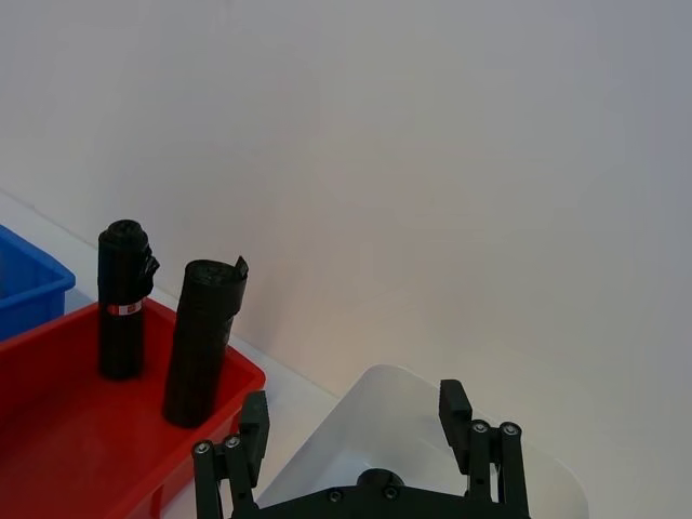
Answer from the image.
I'd like the distance from the camera to the point at (x=266, y=240). (Unit: cm) Use a full sentence. -> The z-distance from the camera to the point at (x=266, y=240) is 46.2 cm.
Now determine: the point at (x=285, y=208) or the point at (x=181, y=504), which is farther from the camera? Use a full sentence. -> Depth comparison of the point at (x=285, y=208) and the point at (x=181, y=504): the farther is the point at (x=285, y=208).
Which would the camera see as farther away: the point at (x=76, y=349) or the point at (x=574, y=173)? Use a full sentence. -> Comparing the point at (x=76, y=349) with the point at (x=574, y=173), the object at greater depth is the point at (x=76, y=349).
Can you tell me whether the point at (x=250, y=458) or the point at (x=141, y=298) is closer to the camera? Use a full sentence. -> When the point at (x=250, y=458) and the point at (x=141, y=298) are compared by distance to the camera, the closer is the point at (x=250, y=458).
